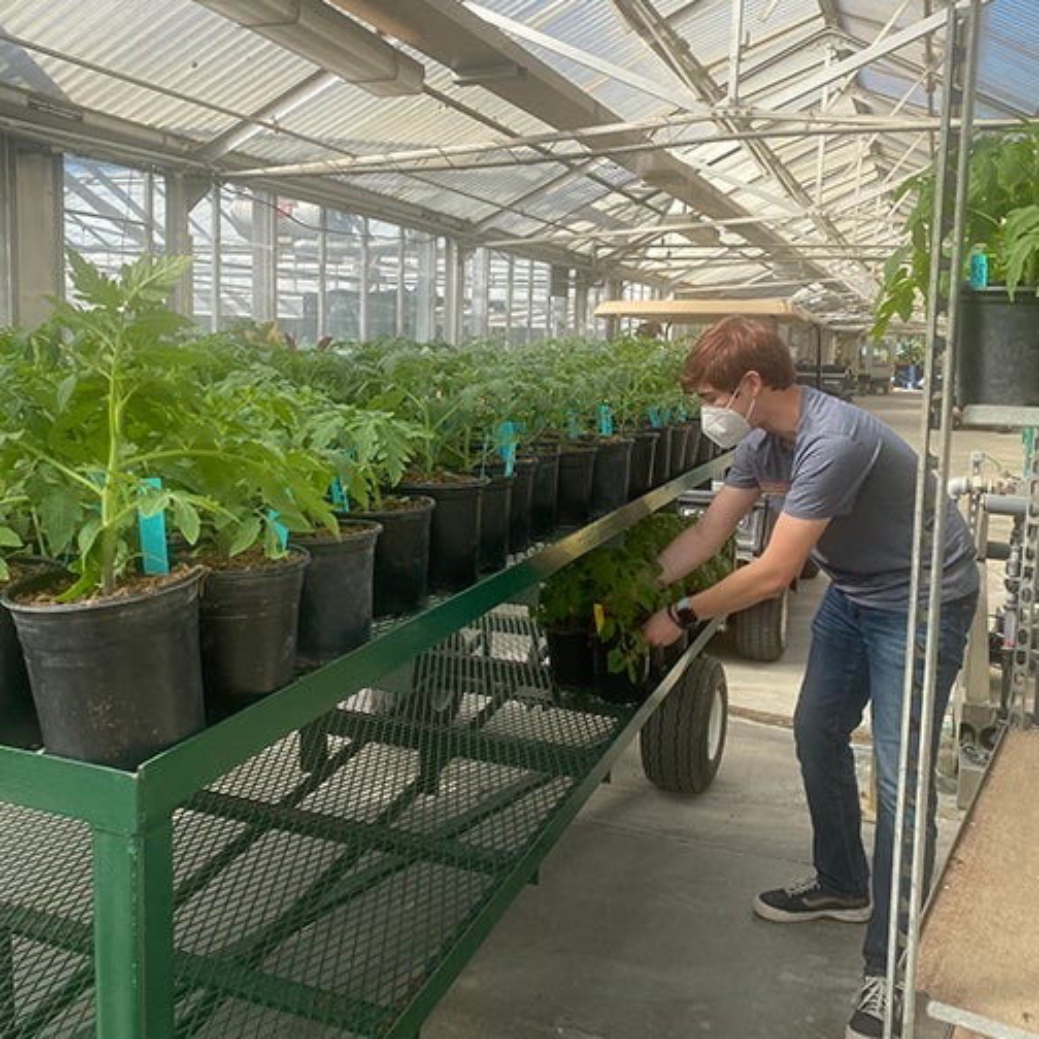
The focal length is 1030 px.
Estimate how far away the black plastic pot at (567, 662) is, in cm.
345.3
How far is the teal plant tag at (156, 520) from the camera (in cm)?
136.7
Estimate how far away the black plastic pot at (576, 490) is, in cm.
302.5
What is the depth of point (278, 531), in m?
1.500
